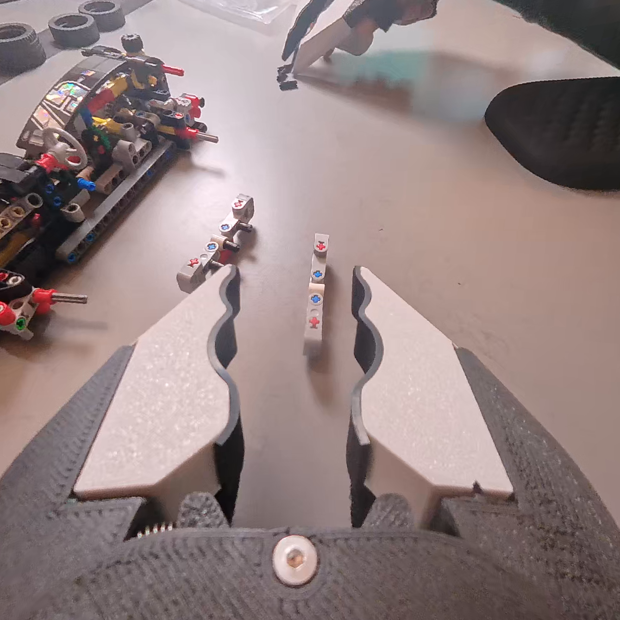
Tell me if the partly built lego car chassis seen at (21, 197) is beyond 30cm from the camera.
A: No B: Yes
A
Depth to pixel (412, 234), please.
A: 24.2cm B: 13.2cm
A
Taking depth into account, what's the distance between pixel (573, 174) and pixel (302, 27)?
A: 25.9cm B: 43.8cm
A
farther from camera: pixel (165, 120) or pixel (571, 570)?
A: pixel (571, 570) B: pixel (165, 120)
B
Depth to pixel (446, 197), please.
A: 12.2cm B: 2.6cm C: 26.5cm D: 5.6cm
C
